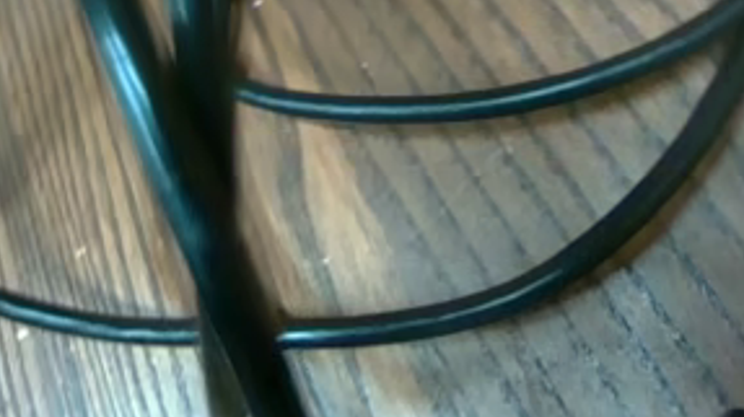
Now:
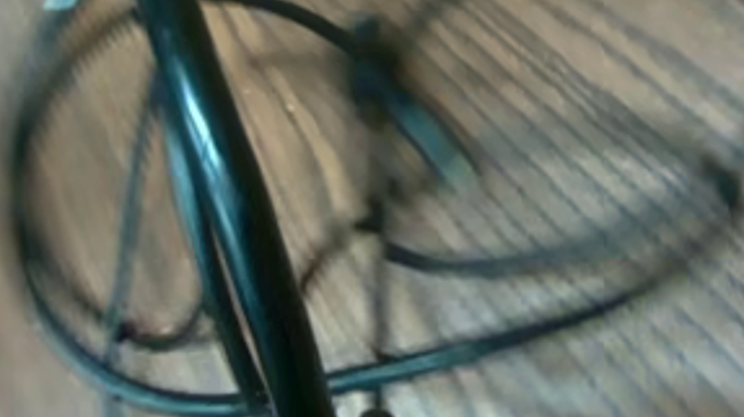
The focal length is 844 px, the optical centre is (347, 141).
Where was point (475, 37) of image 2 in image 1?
out of view
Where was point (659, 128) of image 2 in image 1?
out of view
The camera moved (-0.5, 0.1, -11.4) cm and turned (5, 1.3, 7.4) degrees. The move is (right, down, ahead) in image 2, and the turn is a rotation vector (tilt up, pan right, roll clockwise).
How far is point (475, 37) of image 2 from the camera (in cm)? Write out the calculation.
Match in image 1: out of view, so can't triangulate
Estimated depth ≈ 26.5 cm
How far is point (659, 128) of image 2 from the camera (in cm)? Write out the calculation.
Match in image 1: out of view, so can't triangulate
Estimated depth ≈ 23.4 cm
